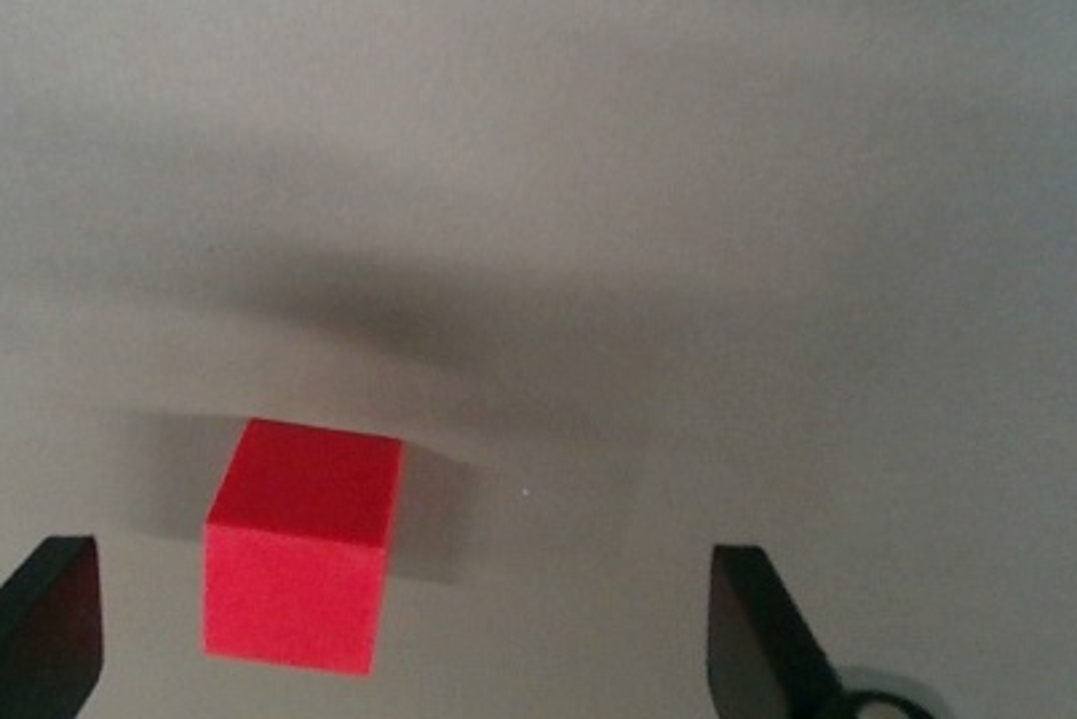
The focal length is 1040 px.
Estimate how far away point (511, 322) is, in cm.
20.7
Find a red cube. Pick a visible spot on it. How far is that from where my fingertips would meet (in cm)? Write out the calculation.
Where the fingertips would meet: pixel (405, 609), depth: about 16.4 cm
Red cube: pixel (297, 519), depth: about 19.5 cm
Forward = object depth - fingertip depth = 19.5 - 16.4 = 3.1 cm
Right of the fingertips: about -2.2 cm
Down from the fingertips: about -0.5 cm
Total distance = sqrt(forward^2 + right^2 + down^2) = sqrt(3.1^2 + (-2.2)^2 + (-0.5)^2) = 3.8 cm
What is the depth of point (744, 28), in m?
0.180
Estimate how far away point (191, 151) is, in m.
0.197
